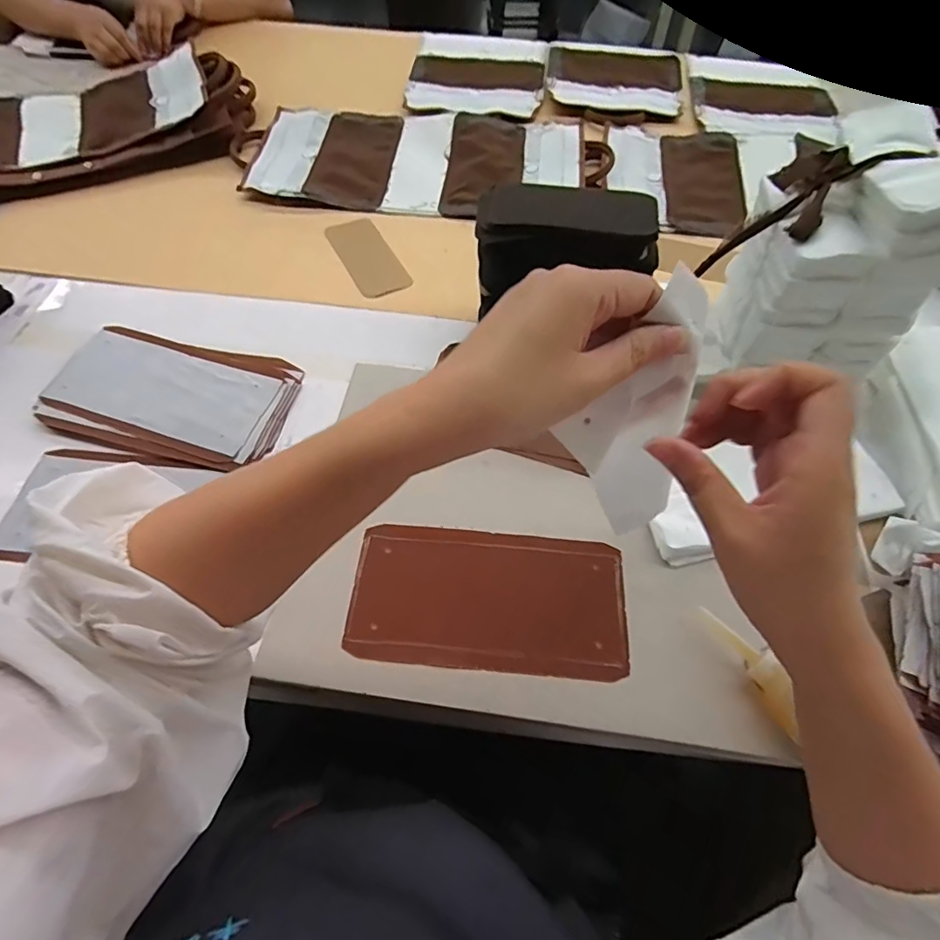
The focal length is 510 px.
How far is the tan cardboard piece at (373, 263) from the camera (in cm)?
72.7
